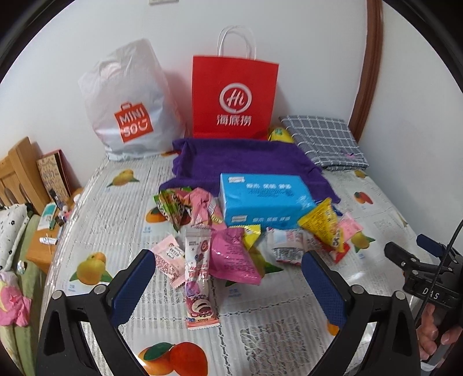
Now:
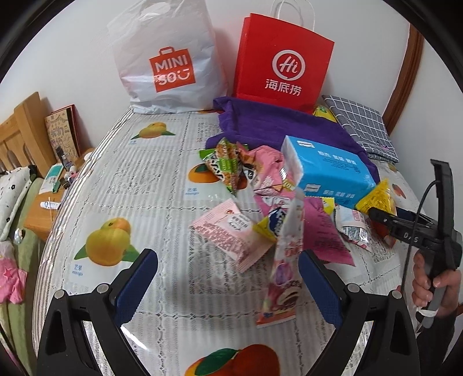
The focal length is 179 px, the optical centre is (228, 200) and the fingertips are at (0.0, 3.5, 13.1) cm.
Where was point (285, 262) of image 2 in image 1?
[190, 281]
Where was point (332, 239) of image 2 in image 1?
[238, 264]
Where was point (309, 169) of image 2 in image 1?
[232, 203]
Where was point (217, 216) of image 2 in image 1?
[161, 248]
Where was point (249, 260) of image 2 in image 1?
[180, 280]
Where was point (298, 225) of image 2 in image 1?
[199, 255]
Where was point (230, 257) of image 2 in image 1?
[169, 278]
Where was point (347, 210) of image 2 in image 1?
[281, 232]
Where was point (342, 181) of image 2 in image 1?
[268, 208]
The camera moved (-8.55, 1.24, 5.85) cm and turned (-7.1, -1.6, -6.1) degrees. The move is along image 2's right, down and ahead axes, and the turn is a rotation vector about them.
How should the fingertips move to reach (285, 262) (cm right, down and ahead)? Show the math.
Match in image 1: (190, 281)
Lens distortion: too large to triangulate
Estimated depth ≈ 12.3 cm
Right of the camera ≈ 4.2 cm
Down from the camera ≈ 4.6 cm
From the fingertips = (right, down, depth) - fingertips = (4.2, 4.6, 12.3) - (0.0, 3.5, 13.1) = (4.2, 1.1, -0.8) cm
Between the fingers? maybe
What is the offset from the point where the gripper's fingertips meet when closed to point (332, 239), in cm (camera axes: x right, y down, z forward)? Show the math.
Match in image 1: (238, 264)
Lens distortion: too large to triangulate
Estimated depth ≈ 14.3 cm
Right of the camera ≈ 9.7 cm
Down from the camera ≈ 3.6 cm
From the fingertips = (right, down, depth) - fingertips = (9.7, 3.6, 14.3) - (0.0, 3.5, 13.1) = (9.7, 0.1, 1.2) cm
Between the fingers? no
